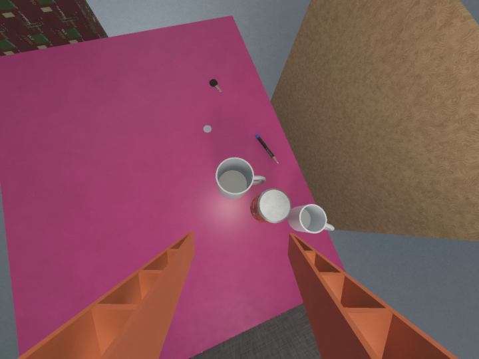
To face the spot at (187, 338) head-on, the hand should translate 12.2 cm left and 37.0 cm down.
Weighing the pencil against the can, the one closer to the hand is the can.
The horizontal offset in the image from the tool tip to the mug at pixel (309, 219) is 18.4 cm right.
